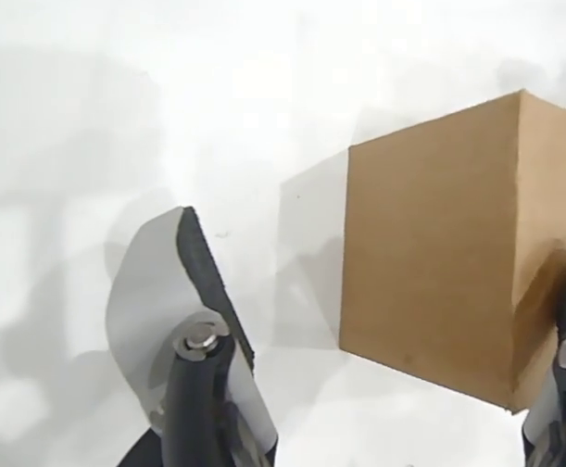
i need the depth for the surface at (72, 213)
It's about 5.4 inches away.
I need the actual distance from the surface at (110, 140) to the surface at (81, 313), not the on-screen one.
Around 2.0 inches, point to point.
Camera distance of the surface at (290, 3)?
The camera is 6.4 inches from the surface at (290, 3).
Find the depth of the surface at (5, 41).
About 5.1 inches from the camera.
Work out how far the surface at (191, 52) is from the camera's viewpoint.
It's 5.9 inches away.
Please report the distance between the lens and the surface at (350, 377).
Approximately 6.9 inches.
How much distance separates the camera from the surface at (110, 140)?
Roughly 5.5 inches from the viewpoint.
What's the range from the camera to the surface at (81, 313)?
I'd say 5.4 inches.
